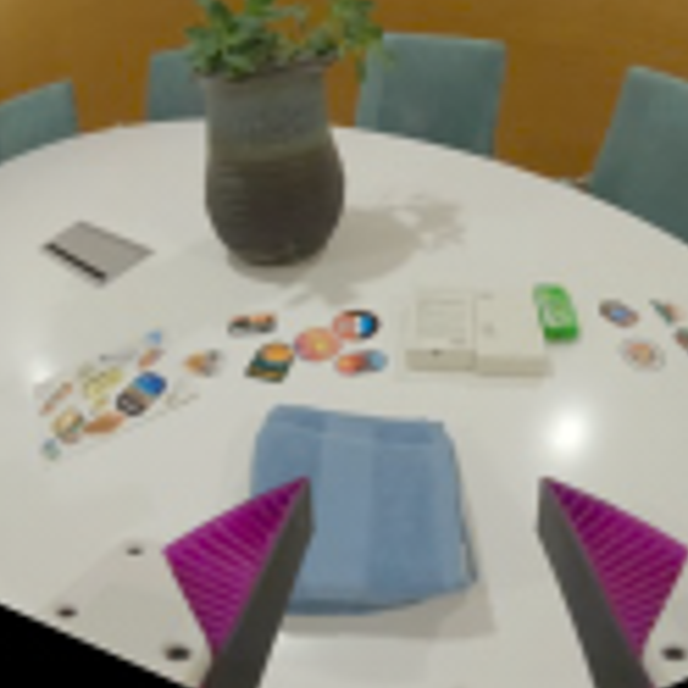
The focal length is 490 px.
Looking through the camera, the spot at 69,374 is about 55 centimeters away.
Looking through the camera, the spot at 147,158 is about 117 centimeters away.
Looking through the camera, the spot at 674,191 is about 93 centimeters away.
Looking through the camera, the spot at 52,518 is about 39 centimeters away.
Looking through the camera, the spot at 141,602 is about 9 centimeters away.
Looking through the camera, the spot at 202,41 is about 47 centimeters away.
